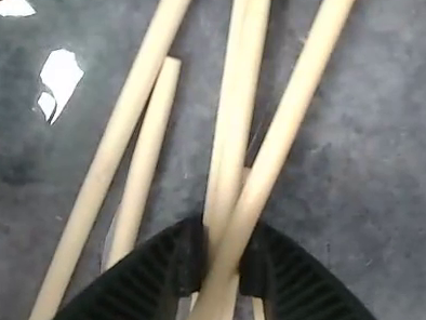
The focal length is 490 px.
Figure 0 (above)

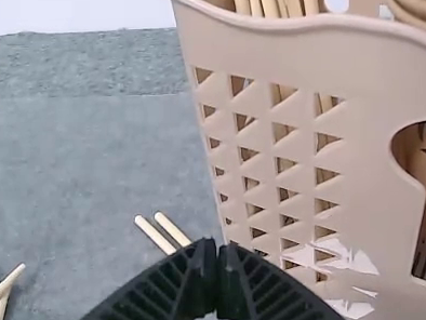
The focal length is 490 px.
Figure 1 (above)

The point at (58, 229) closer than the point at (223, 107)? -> no
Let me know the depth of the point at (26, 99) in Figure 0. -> ~4.6 inches
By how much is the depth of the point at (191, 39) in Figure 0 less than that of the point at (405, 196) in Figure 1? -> 1.6 inches
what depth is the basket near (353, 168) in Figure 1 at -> ~6.1 inches
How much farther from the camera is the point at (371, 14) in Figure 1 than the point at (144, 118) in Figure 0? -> 2.6 inches
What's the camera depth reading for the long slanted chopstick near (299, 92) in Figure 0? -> ~4.1 inches
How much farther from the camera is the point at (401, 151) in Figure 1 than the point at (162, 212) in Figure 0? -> 1.1 inches
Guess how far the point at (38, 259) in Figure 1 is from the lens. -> ~11.8 inches
